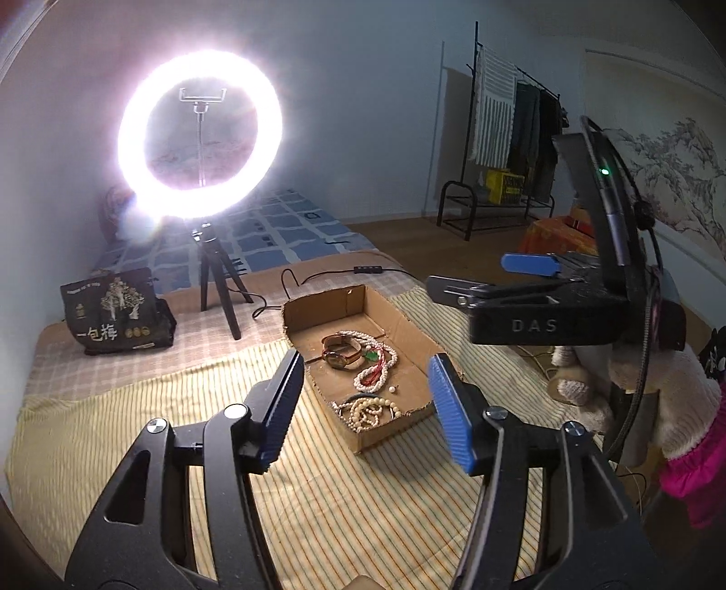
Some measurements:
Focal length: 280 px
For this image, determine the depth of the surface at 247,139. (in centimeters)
approx. 35.9 cm
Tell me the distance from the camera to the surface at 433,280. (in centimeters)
approx. 17.9 cm
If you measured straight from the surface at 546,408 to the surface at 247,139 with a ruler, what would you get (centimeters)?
approx. 62.8 cm
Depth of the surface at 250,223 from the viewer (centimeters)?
approx. 101.8 cm
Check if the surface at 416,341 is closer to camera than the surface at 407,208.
yep
